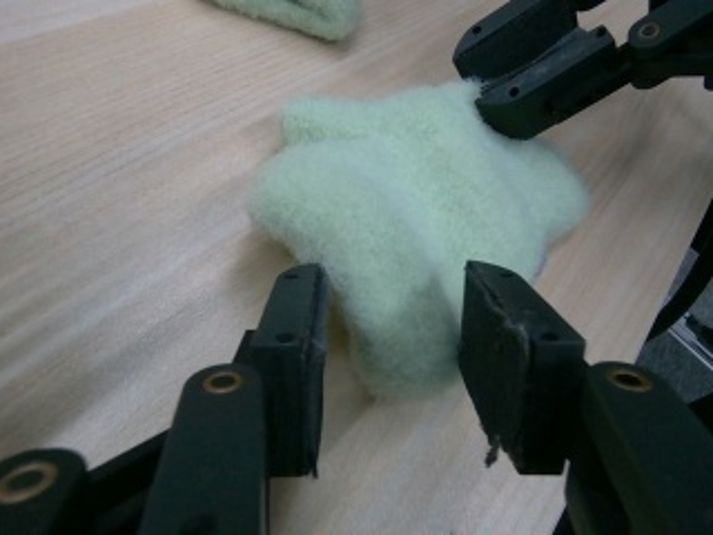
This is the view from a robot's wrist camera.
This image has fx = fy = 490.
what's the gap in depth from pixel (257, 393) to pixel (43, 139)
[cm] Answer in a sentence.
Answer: The gap is 5.8 cm.
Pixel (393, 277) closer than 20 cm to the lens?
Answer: yes
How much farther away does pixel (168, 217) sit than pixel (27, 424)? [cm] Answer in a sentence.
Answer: It's 3.0 cm deeper.
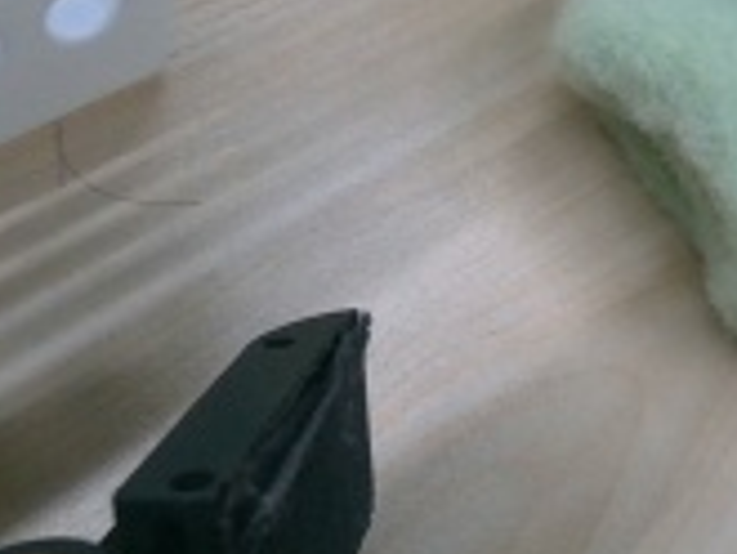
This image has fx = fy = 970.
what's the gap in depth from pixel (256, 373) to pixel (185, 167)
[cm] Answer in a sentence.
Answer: The gap is 5.9 cm.
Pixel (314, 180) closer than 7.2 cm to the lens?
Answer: no
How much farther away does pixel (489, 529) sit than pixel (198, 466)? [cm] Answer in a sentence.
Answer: It's 5.5 cm deeper.
